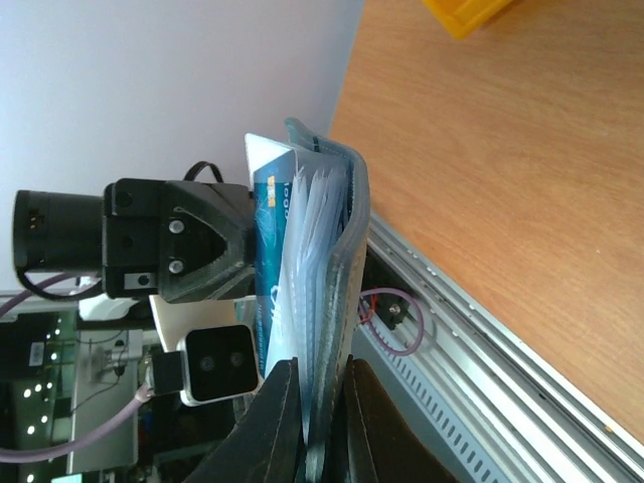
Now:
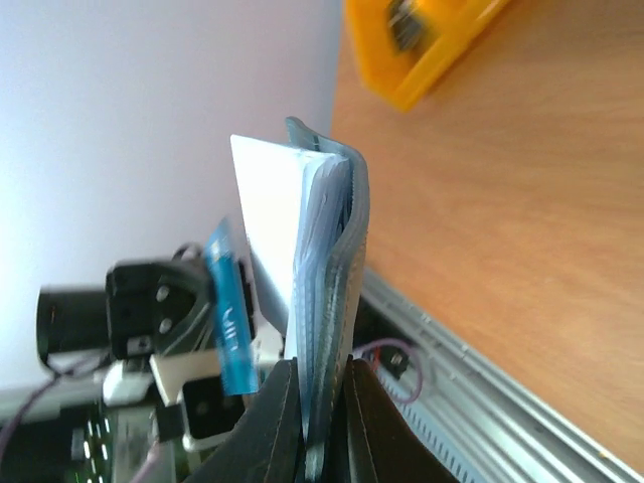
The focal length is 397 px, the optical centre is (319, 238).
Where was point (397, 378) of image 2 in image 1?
[393, 328]
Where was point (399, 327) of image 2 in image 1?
[402, 277]
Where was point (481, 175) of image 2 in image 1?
[537, 126]
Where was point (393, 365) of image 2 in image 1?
[390, 315]
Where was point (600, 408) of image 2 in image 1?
[624, 387]
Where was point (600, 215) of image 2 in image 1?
out of view
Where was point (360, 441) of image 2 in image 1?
on the gripper
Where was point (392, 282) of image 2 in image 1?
[401, 229]
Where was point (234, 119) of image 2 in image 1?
[245, 19]
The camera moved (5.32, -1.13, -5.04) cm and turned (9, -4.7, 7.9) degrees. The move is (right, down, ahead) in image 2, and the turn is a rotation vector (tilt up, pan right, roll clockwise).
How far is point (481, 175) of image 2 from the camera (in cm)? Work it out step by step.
Match in image 1: (537, 126)
Lens distortion: small
Corrected for the turn = (537, 126) rotated by (-9, 4.7, -7.9) degrees = (558, 156)
Disparity in x = 558 - 481 = 77 px
Pixels from centre = 558 - 319 = 239 px
Depth = (focal length * move right - pixels from centre * move ahead) / disparity = (397 * 5.32 - 239 * (-5.04)) / 77 = (2112.04 - (-1204.56)) / 77 = 3316.6 / 77 = 43.1 cm
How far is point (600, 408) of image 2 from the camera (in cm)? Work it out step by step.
Match in image 1: (624, 387)
Lens distortion: small
Corrected for the turn = (624, 387) rotated by (-9, 4.7, -7.9) degrees = (730, 424)
Disparity in x = 730 - 600 = 130 px
Pixels from centre = 730 - 319 = 411 px
Depth = (focal length * move right - pixels from centre * move ahead) / disparity = (397 * 5.32 - 411 * (-5.04)) / 130 = (2112.04 - (-2071.44)) / 130 = 4183.48 / 130 = 32.2 cm
